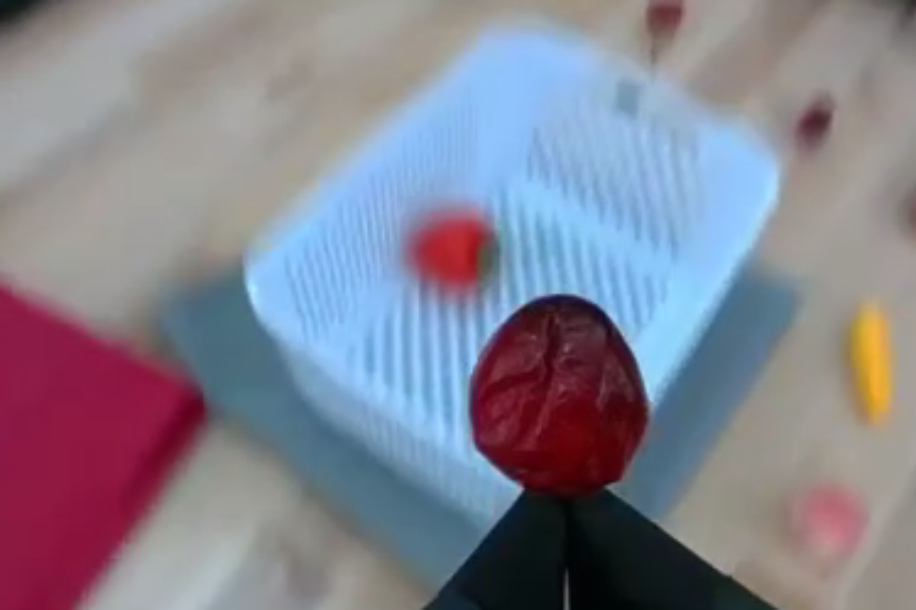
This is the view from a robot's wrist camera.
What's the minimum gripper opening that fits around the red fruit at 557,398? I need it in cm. 2.2
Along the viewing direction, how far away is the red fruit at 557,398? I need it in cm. 9.4
